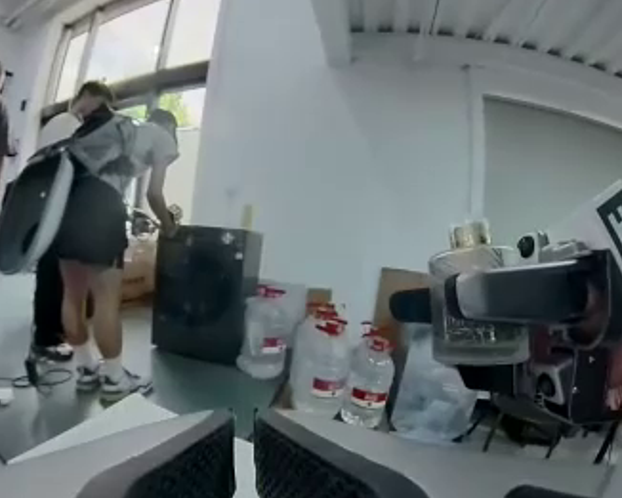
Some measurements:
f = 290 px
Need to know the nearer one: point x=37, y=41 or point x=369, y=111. Point x=369, y=111.
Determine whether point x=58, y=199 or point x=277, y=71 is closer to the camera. Point x=58, y=199.
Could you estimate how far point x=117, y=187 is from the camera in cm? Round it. Around 95 centimeters.
